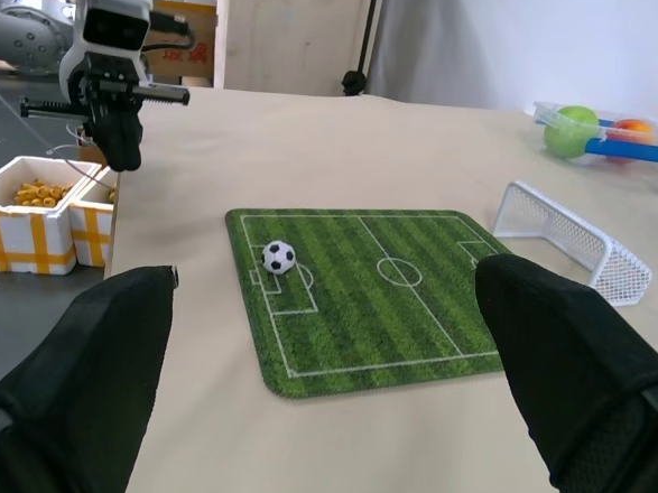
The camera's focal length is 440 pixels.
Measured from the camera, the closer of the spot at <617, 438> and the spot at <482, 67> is the spot at <617, 438>.
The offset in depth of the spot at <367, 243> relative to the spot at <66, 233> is -39.3 inches.
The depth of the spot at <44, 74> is 15.3 inches.
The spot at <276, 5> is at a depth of 45.9 inches.
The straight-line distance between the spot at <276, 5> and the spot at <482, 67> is 22.1 inches.
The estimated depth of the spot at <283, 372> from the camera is 8.7 inches.
